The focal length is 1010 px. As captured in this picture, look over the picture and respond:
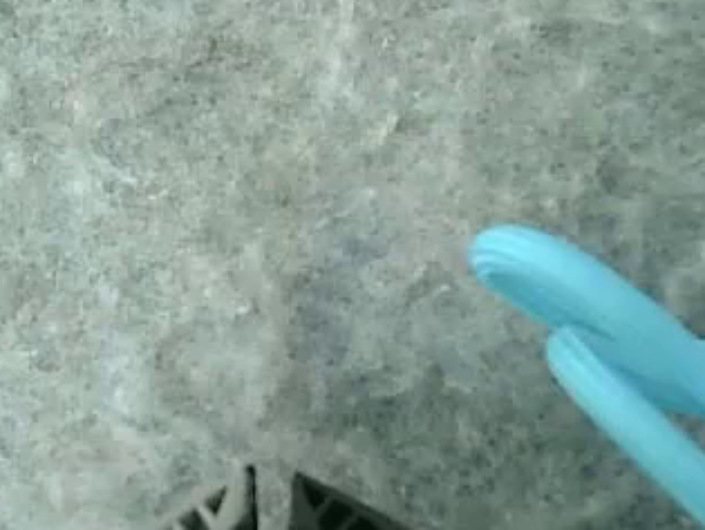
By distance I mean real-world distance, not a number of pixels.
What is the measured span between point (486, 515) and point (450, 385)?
0.02 metres

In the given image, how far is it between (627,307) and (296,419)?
55 millimetres

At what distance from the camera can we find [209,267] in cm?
15.9

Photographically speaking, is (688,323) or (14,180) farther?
(14,180)

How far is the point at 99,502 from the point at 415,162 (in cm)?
7.1

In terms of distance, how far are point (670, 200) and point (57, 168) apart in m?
0.10

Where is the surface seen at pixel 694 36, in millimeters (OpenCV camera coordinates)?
(49, -32, 146)

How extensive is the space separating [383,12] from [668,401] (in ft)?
0.25

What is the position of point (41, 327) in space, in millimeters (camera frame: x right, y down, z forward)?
(-51, 10, 165)

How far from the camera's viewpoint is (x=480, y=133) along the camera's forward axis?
15.1 cm

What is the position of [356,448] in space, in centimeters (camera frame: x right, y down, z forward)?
(0.1, 2.7, 14.6)

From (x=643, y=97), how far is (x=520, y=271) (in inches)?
1.61

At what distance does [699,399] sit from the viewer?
0.12 meters

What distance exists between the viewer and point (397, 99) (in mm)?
157

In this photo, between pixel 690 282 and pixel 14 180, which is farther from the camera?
pixel 14 180

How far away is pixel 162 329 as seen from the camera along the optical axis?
6.26 inches

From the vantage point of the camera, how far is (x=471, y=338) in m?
0.14

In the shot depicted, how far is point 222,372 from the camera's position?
154 millimetres

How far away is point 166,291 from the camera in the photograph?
16.0cm

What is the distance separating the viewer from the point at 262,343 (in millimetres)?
153
